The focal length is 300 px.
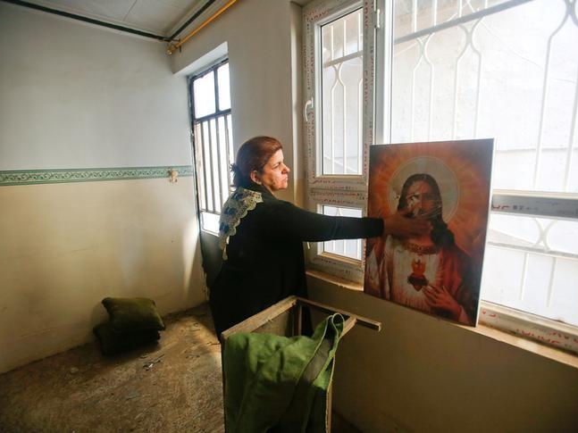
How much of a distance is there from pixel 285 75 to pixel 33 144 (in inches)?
77.2

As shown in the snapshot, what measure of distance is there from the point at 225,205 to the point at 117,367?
1.77 metres

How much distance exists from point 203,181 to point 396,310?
2353mm

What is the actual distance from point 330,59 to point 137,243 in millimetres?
2265

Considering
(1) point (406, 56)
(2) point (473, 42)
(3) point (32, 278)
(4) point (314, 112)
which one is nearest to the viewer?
(2) point (473, 42)

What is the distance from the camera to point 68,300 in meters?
2.45

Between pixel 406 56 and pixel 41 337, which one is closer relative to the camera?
pixel 406 56

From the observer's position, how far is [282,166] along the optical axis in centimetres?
135

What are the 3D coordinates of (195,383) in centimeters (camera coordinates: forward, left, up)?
(205, 64, -114)

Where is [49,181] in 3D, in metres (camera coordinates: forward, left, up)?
(2.30, 1.81, 0.27)

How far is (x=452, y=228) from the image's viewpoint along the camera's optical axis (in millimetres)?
1034

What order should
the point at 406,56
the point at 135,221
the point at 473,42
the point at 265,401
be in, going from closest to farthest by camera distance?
the point at 265,401
the point at 473,42
the point at 406,56
the point at 135,221

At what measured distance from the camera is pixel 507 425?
1.01m

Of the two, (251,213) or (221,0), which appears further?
(221,0)

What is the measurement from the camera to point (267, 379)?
81 cm

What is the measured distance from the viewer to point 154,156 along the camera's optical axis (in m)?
2.74

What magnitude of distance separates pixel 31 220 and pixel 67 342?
1.04 metres

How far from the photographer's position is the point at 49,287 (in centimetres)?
237

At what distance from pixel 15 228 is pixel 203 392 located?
180cm

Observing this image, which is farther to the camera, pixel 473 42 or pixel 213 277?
pixel 213 277

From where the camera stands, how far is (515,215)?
3.23 feet

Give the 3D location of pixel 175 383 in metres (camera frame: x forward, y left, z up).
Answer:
(2.05, 0.77, -1.14)

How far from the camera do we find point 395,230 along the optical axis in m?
1.19
